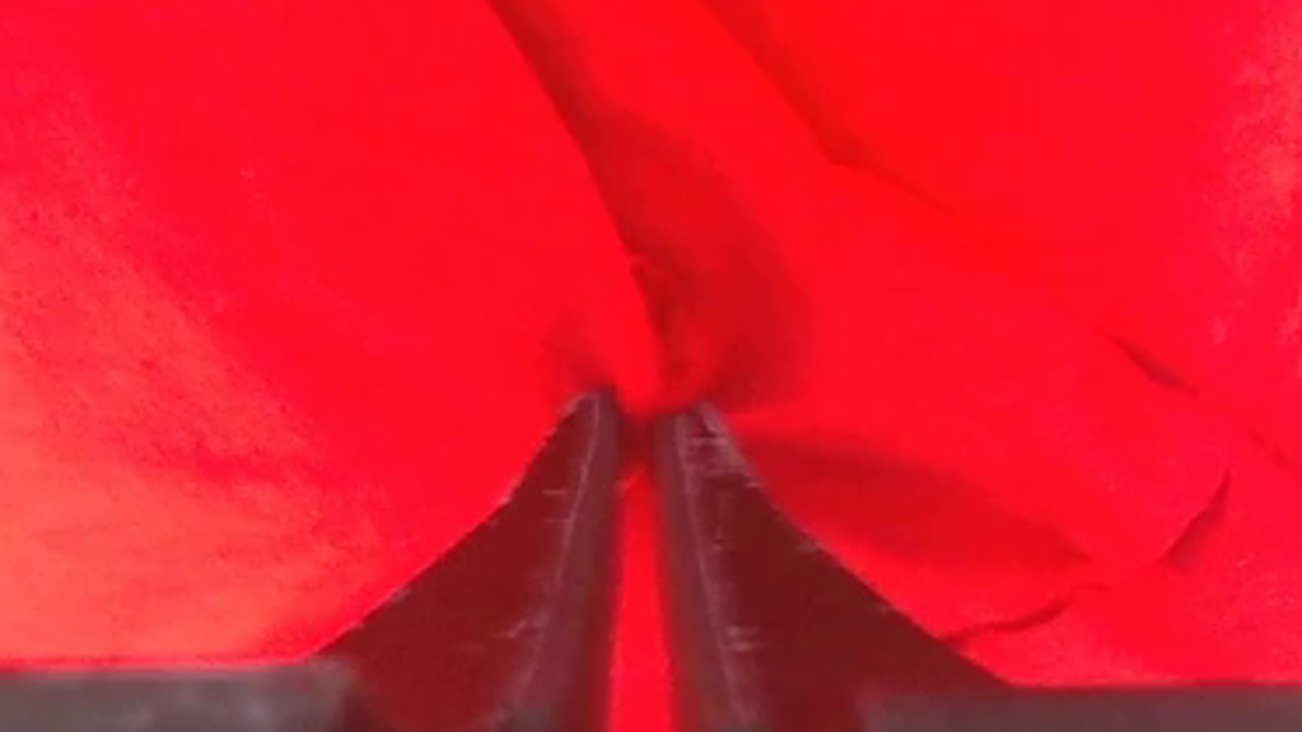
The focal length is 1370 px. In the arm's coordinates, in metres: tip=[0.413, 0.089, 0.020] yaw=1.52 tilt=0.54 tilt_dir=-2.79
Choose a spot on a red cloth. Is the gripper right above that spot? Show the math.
Red cloth: at (652, 323)
Going straight down, the gripper lands at: (635, 425)
Error right in the picture: about 0.002 m
Error up in the picture: about 0.012 m
Picture right, in the arm's axes = (cos(yaw), sin(yaw)) = (cos(1.52), sin(1.52)) = (0.051, 0.999)
Picture up, in the arm's axes = (-sin(yaw), cos(yaw)) = (-0.999, 0.051)
Move = error right * picture right + error up * picture up = 0.002 * (0.051, 0.999) + 0.012 * (-0.999, 0.051) = (-0.012, 0.003) m
Target = tip + move = (0.413, 0.089) + (-0.012, 0.003) = (0.401, 0.092) m
Distance to move = sqrt((-0.012)^2 + 0.003^2) = 0.012 m
Lined up (within 0.02 m)? 0.012 < 0.02, so yes
